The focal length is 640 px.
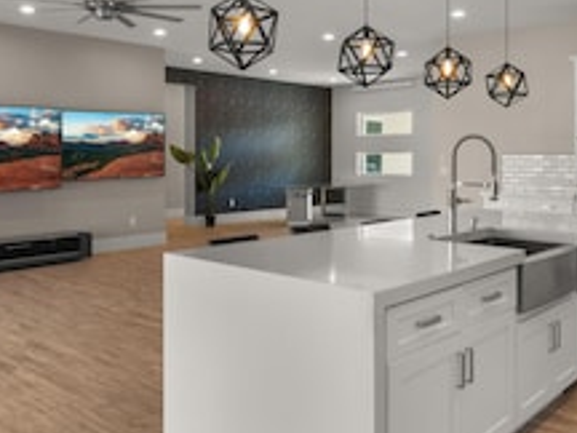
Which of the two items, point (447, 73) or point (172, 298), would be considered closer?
point (172, 298)

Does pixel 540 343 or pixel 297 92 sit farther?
pixel 297 92

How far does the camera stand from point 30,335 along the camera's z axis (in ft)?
15.0

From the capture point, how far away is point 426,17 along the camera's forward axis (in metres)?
6.75

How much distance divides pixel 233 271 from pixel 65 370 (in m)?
2.03

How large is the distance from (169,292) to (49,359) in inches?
72.7

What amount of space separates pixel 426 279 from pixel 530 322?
3.32 ft

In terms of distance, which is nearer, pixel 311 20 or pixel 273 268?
pixel 273 268

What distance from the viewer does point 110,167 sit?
8.11 metres

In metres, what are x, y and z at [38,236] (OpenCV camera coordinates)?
(-2.92, 0.20, 7.35)

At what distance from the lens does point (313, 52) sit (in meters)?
9.05

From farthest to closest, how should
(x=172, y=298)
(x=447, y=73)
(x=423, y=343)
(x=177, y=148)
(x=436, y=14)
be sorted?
(x=177, y=148) > (x=436, y=14) > (x=447, y=73) > (x=172, y=298) > (x=423, y=343)

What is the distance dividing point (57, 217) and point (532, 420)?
6.12 metres

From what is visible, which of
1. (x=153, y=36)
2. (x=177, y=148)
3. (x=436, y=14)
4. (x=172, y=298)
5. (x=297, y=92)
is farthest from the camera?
(x=297, y=92)

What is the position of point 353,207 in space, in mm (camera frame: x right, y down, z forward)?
(1249, -250, 12627)

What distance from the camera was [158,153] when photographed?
8.60 m

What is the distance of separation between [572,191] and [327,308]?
581 centimetres

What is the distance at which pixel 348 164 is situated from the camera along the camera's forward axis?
13164mm

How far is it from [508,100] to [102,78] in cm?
511

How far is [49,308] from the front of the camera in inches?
209

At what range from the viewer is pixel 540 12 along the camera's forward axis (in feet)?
21.5

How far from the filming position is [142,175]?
8.47 meters

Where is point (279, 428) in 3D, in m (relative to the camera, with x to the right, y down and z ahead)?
(-0.04, 0.71, 2.26)
